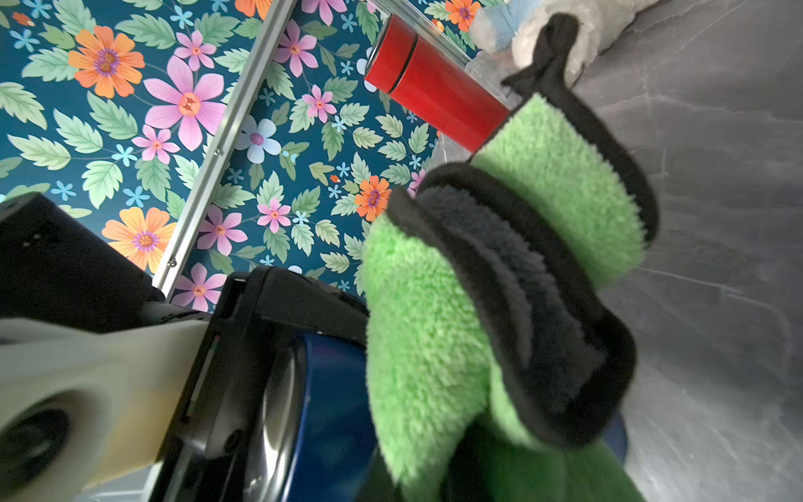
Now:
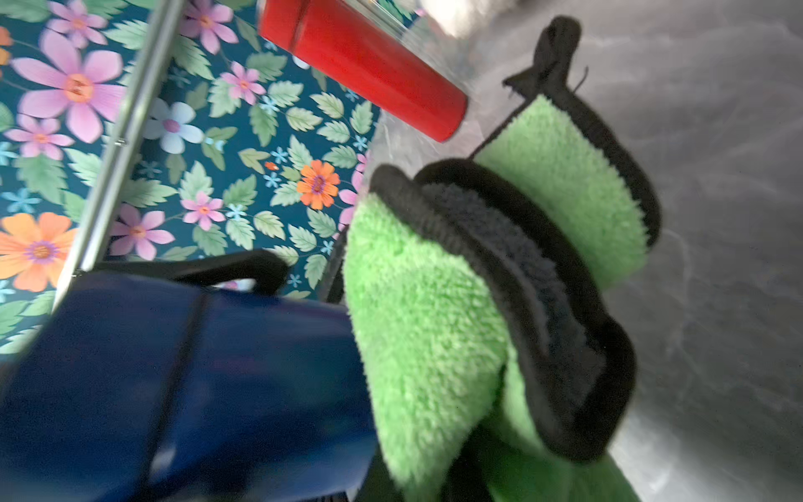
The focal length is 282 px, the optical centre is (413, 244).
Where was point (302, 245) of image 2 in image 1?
[353, 254]
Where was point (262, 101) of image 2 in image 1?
[333, 120]
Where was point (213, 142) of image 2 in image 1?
[289, 155]
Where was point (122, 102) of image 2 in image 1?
[222, 118]
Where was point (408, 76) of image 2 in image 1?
[490, 118]
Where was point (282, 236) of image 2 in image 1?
[338, 244]
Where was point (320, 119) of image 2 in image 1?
[381, 138]
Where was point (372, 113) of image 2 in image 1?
[428, 134]
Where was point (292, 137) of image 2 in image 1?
[356, 153]
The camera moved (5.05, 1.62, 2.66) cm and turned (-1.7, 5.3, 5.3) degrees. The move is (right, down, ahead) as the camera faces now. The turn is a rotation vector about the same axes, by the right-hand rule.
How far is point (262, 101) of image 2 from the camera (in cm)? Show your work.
Match in image 1: (333, 120)
Lens distortion: small, but non-square pixels can throw off triangulation
Depth by eye: about 57.6 cm
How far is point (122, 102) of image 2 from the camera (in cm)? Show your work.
Match in image 1: (222, 118)
Lens distortion: small, but non-square pixels can throw off triangulation
Depth by eye: about 45.2 cm
